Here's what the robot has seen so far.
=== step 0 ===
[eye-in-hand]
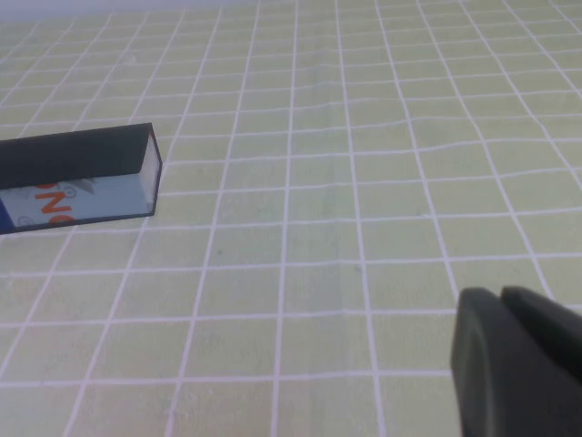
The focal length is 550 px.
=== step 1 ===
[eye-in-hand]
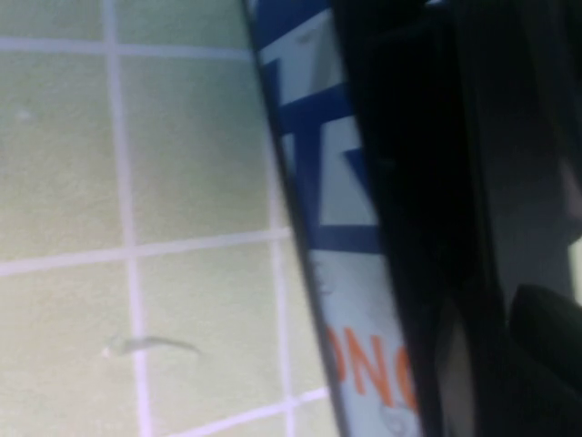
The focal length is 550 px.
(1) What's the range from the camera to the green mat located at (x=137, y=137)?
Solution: 135 millimeters
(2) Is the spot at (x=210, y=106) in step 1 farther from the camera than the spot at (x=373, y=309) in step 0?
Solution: no
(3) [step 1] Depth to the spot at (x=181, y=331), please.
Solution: 143 millimeters
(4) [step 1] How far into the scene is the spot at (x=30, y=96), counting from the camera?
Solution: 124 millimeters
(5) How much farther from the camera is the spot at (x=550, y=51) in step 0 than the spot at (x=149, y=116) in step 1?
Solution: 424 millimeters
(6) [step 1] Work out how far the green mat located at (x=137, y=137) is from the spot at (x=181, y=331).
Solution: 50 millimeters
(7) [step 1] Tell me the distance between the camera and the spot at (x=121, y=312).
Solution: 135 millimeters
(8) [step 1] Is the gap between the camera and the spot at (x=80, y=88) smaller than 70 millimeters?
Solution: no
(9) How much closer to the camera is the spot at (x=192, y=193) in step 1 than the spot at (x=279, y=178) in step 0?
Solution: 282 millimeters
